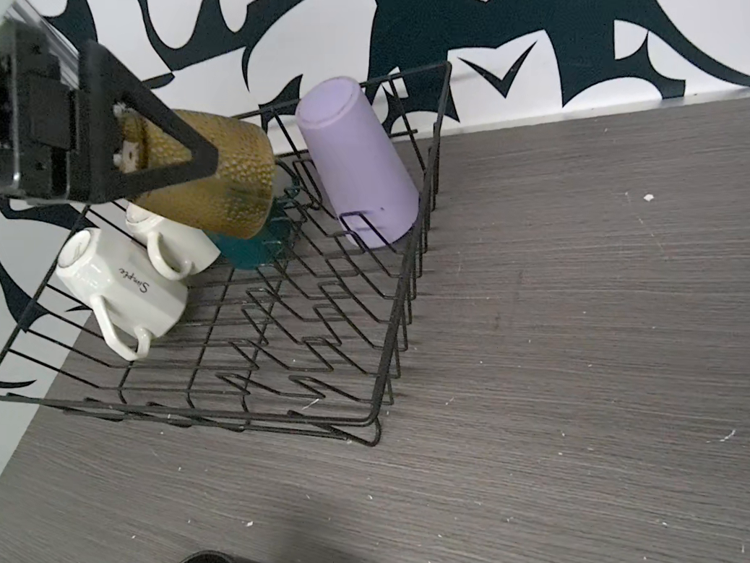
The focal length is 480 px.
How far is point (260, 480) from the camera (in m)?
0.455
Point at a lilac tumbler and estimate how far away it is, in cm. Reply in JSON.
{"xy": [365, 179], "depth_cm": 43.7}
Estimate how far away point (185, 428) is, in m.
0.523
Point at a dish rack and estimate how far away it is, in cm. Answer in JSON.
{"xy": [283, 347], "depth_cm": 52.0}
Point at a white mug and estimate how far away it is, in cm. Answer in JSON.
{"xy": [105, 269], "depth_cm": 48.7}
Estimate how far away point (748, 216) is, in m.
0.393
